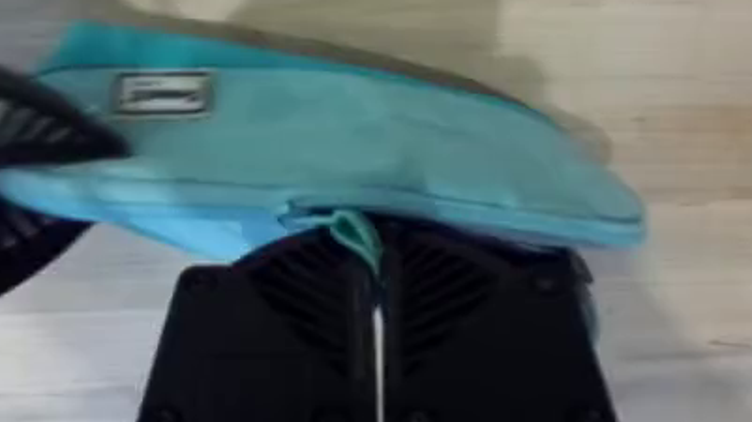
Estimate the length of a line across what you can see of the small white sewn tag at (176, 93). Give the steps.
Physical span: about 3.4 cm
Edges: (115, 93), (210, 93)
Span in pixels = 210 - 115 = 95 px
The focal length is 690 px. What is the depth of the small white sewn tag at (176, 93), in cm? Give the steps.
Depth = focal length * physical span / span in pixels = 690 * 3.4 / 95 = 24.7 cm
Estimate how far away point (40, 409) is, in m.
0.348
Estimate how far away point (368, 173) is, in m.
0.214
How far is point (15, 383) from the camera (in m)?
0.342
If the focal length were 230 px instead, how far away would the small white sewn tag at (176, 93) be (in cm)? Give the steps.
Depth = focal length * physical span / span in pixels = 230 * 3.4 / 95 = 8.2 cm
